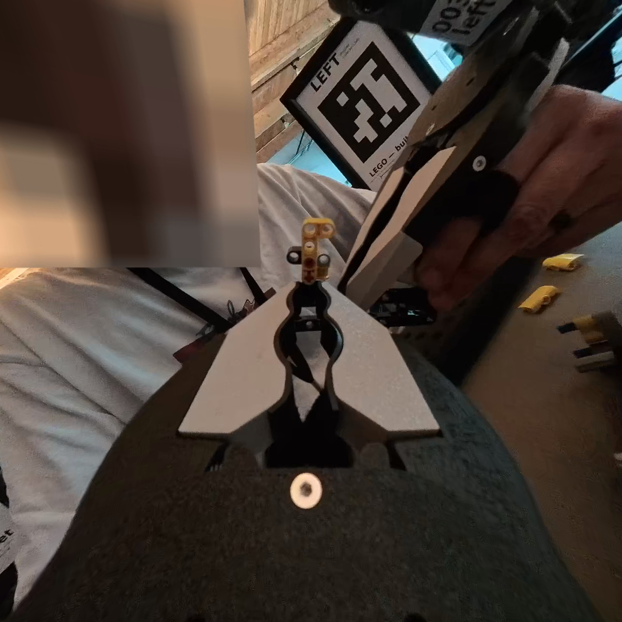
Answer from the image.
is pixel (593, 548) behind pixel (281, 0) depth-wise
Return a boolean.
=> False
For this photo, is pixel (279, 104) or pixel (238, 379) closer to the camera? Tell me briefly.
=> Of pixel (238, 379) and pixel (279, 104), the one nearer the lens is pixel (238, 379).
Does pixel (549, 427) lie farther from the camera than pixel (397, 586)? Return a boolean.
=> True
